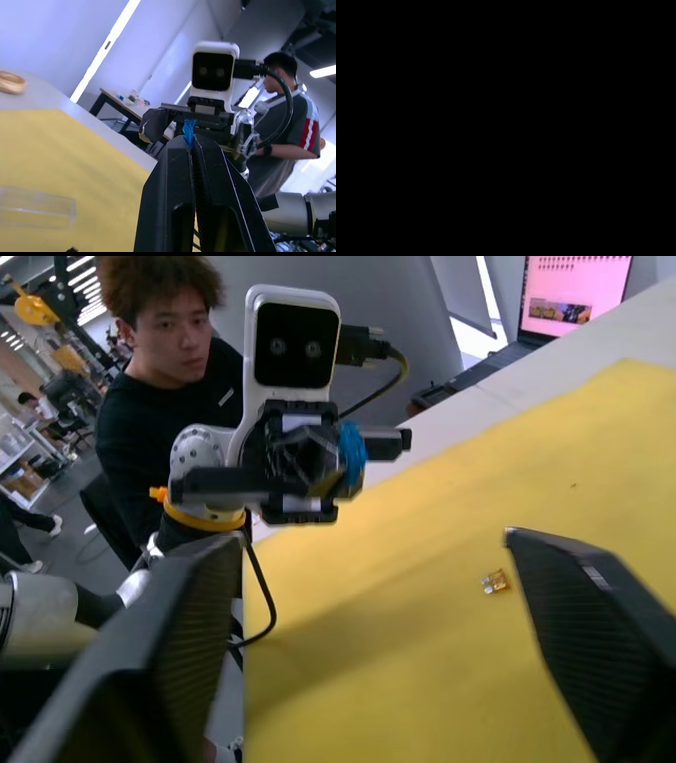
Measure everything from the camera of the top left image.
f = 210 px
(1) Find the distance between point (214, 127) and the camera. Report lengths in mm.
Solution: about 201 mm
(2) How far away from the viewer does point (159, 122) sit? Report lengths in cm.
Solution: about 20.3 cm
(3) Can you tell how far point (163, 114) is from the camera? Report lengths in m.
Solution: about 0.211 m
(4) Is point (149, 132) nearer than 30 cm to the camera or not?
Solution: yes
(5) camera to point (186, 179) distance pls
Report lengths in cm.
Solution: about 6.3 cm
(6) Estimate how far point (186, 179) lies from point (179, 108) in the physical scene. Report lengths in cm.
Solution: about 16.5 cm
